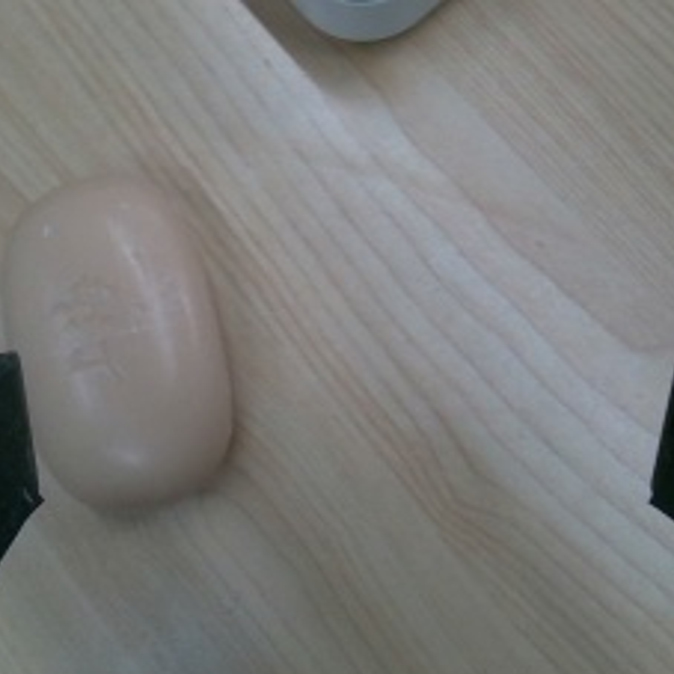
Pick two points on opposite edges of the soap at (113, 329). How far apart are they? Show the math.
Actual size ≈ 8.8 cm
Opposite edges: (78, 185), (157, 502)
Size in the image = √((157 − 78)² + (502 − 185)²) = 327 px
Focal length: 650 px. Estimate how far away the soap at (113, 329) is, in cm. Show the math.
Depth = focal length × actual size / size in the image = 650 × 8.8 / 327 = 17.5 cm
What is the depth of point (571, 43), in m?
0.180
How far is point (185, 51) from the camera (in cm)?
19.6
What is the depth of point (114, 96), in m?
0.197
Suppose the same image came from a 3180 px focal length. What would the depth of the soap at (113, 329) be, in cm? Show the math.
Depth = focal length × actual size / size in the image = 3180 × 8.8 / 327 = 85.6 cm
